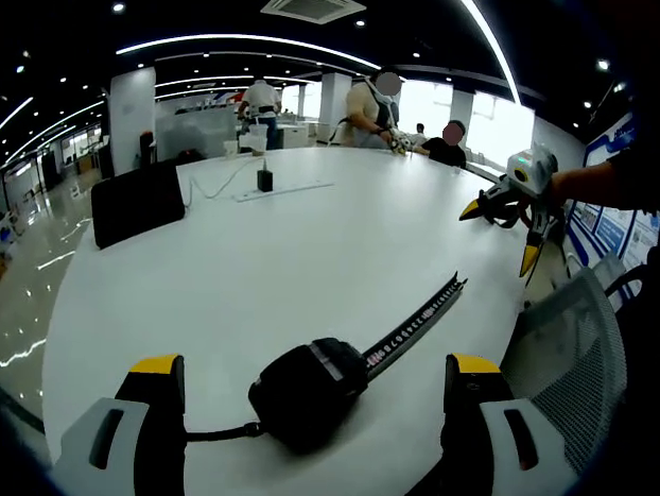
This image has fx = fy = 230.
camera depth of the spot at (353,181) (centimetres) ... 75
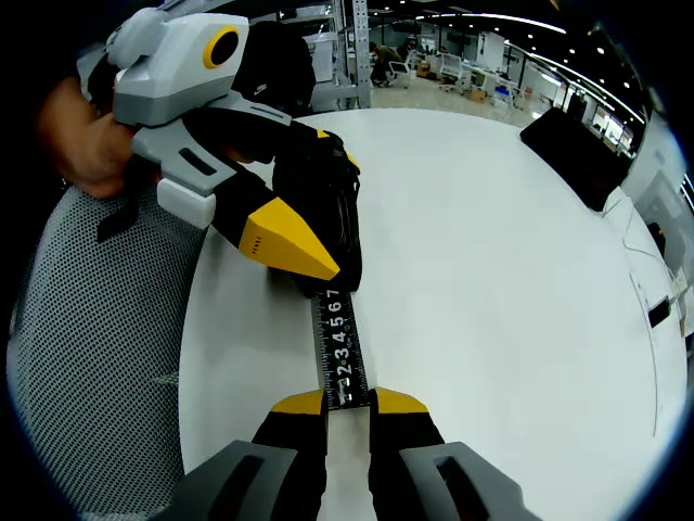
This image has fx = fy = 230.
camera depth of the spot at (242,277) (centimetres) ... 18
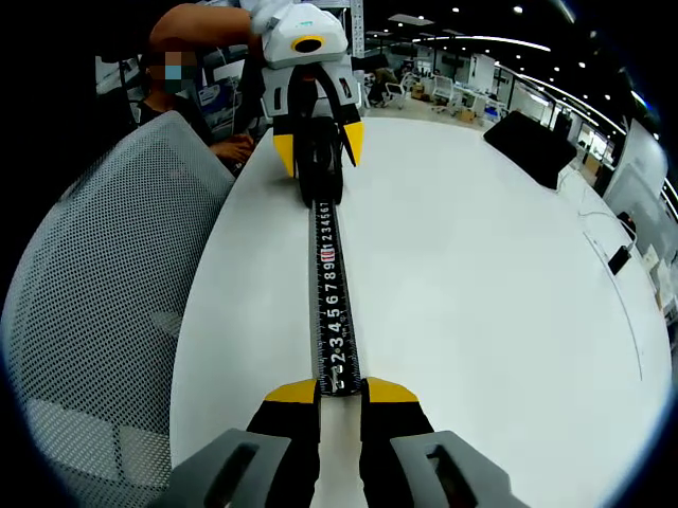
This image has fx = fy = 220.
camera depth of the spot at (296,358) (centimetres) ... 14
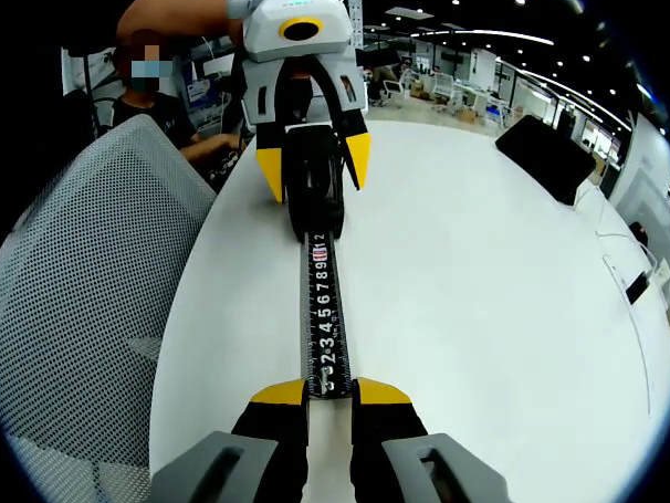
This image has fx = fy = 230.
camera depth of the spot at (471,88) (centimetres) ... 265
